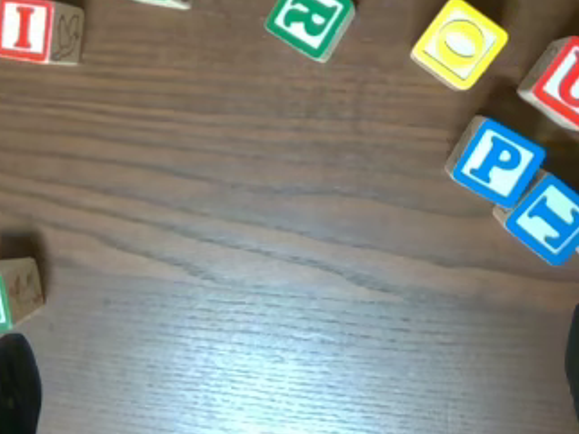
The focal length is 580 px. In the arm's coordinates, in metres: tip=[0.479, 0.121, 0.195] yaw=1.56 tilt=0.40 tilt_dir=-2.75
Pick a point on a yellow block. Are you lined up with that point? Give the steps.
Yellow block: at (461, 42)
Going straight down, the gripper lands at: (350, 201)
Gap right in the picture: about 0.047 m
Gap up in the picture: about 0.075 m
Picture right, in the arm's axes = (cos(yaw), sin(yaw)) = (cos(1.56), sin(1.56)) = (0.011, 1.000)
Picture up, in the arm's axes = (-sin(yaw), cos(yaw)) = (-1.000, 0.011)
Move = gap right * picture right + gap up * picture up = 0.047 * (0.011, 1.000) + 0.075 * (-1.000, 0.011) = (-0.074, 0.048) m
Target = tip + move = (0.479, 0.121) + (-0.074, 0.048) = (0.405, 0.169) m
Length of the move = sqrt((-0.074)^2 + 0.048^2) = 0.088 m
Lined up (within 0.02 m)? 0.088 >= 0.02, so no
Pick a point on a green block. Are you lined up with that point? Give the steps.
Green block: at (314, 11)
Going straight down, the gripper lands at: (350, 201)
Gap right in the picture: about -0.016 m
Gap up in the picture: about 0.088 m
Picture right, in the arm's axes = (cos(yaw), sin(yaw)) = (cos(1.56), sin(1.56)) = (0.011, 1.000)
Picture up, in the arm's axes = (-sin(yaw), cos(yaw)) = (-1.000, 0.011)
Move = gap right * picture right + gap up * picture up = -0.016 * (0.011, 1.000) + 0.088 * (-1.000, 0.011) = (-0.088, -0.015) m
Target = tip + move = (0.479, 0.121) + (-0.088, -0.015) = (0.391, 0.106) m
Length of the move = sqrt((-0.088)^2 + (-0.015)^2) = 0.089 m
Lined up (within 0.02 m)? 0.089 >= 0.02, so no
